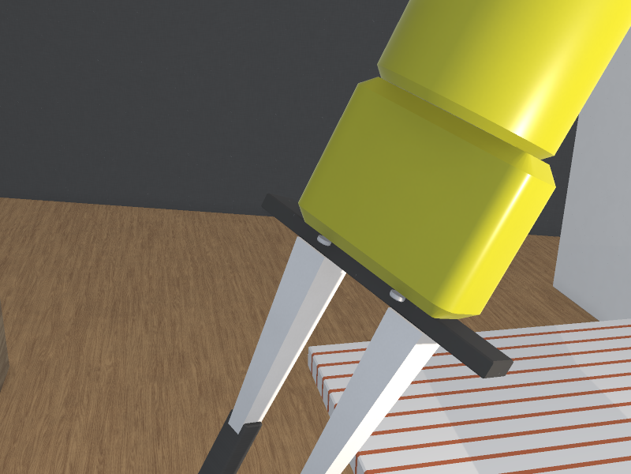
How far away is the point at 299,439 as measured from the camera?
2106mm

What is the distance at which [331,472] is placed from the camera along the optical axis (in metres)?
0.231

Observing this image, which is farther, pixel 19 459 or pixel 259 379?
pixel 19 459

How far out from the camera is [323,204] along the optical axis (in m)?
0.230

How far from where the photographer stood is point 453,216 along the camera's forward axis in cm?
20.0

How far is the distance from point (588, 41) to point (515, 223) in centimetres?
5.2

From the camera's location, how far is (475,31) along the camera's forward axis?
0.185m

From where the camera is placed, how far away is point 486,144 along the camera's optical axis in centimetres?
19.8

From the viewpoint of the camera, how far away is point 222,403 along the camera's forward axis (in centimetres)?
227.8

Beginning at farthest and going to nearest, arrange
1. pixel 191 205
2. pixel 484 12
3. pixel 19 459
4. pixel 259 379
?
pixel 191 205, pixel 19 459, pixel 259 379, pixel 484 12

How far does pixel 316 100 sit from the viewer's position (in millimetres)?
3878

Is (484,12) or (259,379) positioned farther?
(259,379)

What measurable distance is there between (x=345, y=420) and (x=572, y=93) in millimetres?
120

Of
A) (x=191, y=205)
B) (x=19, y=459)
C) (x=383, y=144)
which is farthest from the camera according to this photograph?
(x=191, y=205)

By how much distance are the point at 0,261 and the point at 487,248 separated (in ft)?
11.610

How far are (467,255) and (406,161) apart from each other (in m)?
0.035

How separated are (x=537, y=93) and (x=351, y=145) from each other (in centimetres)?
6.2

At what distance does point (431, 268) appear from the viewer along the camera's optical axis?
7.97 inches

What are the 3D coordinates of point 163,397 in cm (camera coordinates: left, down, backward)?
(50.0, 52.8, -230.0)

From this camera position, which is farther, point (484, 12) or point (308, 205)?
point (308, 205)

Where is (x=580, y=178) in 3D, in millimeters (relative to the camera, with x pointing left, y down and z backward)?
(-1139, -249, -2998)

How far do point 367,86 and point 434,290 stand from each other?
0.070m

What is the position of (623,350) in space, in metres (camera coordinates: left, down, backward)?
(-0.397, 0.146, -0.901)
